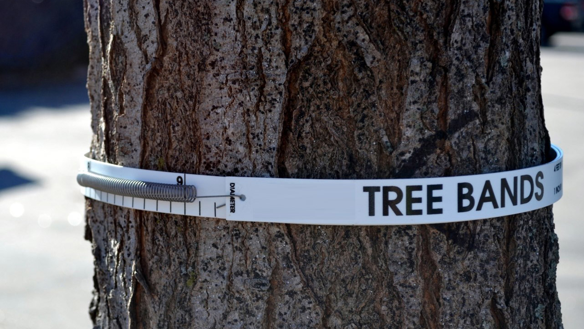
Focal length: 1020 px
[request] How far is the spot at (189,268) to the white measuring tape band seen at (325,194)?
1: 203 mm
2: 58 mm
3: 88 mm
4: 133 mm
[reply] 3: 88 mm
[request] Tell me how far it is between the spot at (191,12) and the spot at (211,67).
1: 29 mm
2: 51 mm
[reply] 1: 29 mm
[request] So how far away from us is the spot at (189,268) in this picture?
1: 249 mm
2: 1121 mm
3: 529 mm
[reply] 3: 529 mm
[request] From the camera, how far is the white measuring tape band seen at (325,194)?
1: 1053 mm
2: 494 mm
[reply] 2: 494 mm
